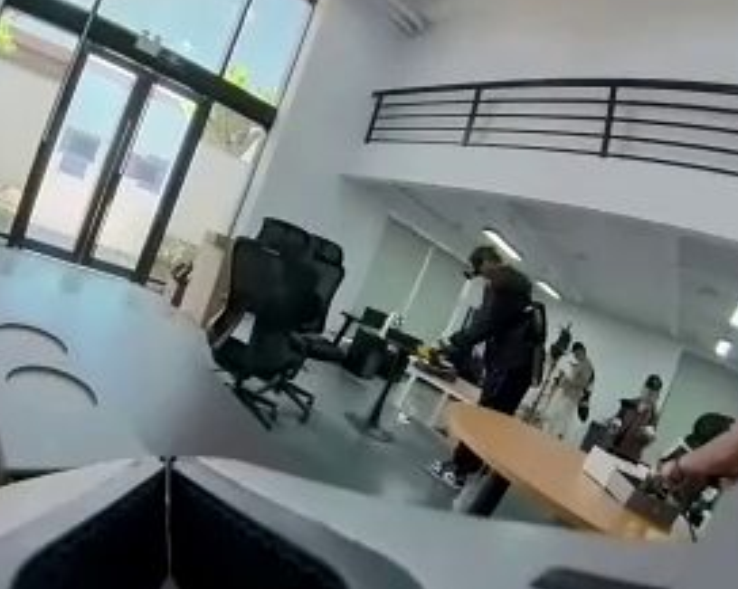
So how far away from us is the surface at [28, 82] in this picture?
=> 283.9 centimetres or so.
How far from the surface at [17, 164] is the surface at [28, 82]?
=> ~91.6 centimetres
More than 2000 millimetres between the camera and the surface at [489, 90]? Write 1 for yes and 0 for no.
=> 1
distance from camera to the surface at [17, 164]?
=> Close to 301.9 centimetres.
